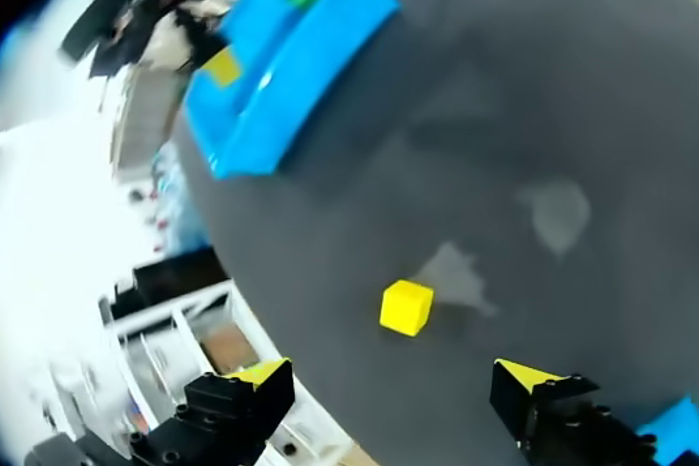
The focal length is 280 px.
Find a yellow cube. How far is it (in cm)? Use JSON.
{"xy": [406, 307], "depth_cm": 20.1}
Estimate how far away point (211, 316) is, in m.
1.46
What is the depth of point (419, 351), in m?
0.24
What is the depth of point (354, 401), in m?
0.30
